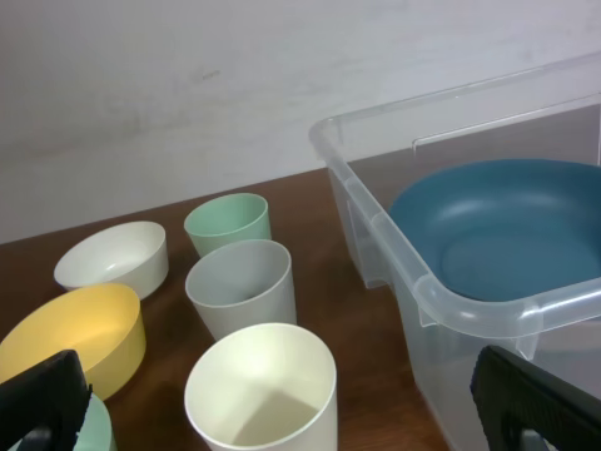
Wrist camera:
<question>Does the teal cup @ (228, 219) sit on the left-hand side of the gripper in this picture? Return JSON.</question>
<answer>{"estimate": true}</answer>
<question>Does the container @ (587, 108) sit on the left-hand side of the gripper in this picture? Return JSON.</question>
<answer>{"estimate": false}</answer>
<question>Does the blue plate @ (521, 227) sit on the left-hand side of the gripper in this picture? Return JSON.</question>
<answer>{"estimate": false}</answer>
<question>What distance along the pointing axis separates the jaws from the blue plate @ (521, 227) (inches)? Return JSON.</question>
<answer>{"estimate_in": 9.9}</answer>
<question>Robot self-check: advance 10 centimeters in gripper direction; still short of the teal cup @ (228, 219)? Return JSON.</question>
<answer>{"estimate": true}</answer>
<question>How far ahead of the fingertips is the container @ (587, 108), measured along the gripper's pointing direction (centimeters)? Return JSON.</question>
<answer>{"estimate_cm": 33.2}</answer>
